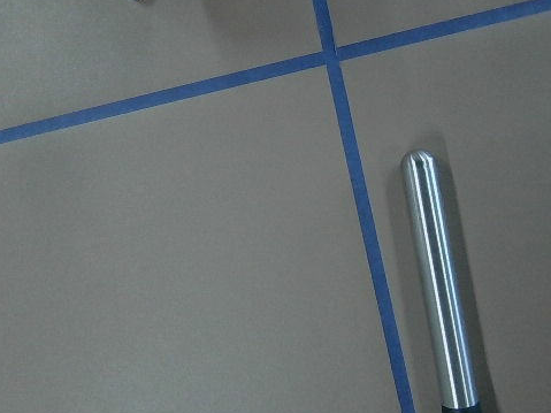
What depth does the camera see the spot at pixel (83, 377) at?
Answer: ~41.4 cm
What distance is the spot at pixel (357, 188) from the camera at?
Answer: ~37.5 cm
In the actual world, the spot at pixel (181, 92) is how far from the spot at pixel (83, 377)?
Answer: ~22.7 cm
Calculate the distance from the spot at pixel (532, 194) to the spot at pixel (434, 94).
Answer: ~9.6 cm
